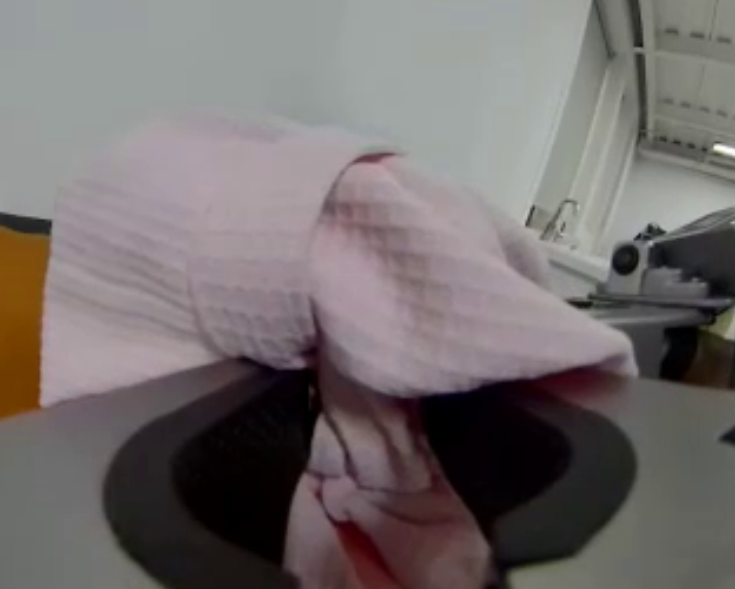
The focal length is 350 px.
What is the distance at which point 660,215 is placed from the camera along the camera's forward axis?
4.095 meters

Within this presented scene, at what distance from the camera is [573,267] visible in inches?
50.92

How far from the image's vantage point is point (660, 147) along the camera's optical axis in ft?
13.179

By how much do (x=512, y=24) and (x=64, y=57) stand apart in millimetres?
1200

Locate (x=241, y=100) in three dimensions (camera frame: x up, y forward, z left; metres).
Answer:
(0.308, 0.496, 0.210)

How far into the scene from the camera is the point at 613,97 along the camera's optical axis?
8.131 ft

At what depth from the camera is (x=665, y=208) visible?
13.306 ft

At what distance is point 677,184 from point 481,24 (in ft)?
16.895

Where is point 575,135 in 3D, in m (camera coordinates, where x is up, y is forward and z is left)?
(1.194, 2.470, -1.742)

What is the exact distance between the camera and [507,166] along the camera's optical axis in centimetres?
125.7

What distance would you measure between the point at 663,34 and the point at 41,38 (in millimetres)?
4200

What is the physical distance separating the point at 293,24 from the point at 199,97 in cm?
21.1

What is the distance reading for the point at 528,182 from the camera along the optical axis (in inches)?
59.31

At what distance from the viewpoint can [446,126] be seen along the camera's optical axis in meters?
0.867

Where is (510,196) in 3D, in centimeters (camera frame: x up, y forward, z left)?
(38.5, 140.2, -60.6)

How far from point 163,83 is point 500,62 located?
988mm

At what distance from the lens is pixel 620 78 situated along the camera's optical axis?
7.927ft
